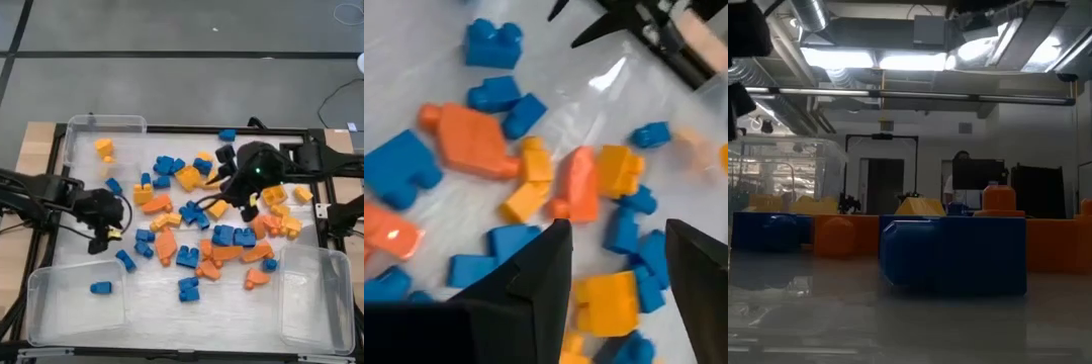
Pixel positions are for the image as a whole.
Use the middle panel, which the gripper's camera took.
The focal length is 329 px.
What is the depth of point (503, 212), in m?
0.37
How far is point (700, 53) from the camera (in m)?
0.64
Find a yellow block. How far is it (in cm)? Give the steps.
Position in the image: (606, 302)
Endpoints: (602, 274), (610, 337)
Span in the image = √((610 − 602)² + (337 − 274)²) = 64 px
True span ≈ 6.6 cm
Distance = focal length × true span / span in the image = 329 × 6.6 / 64 = 33.9 cm
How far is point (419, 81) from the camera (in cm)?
37.9
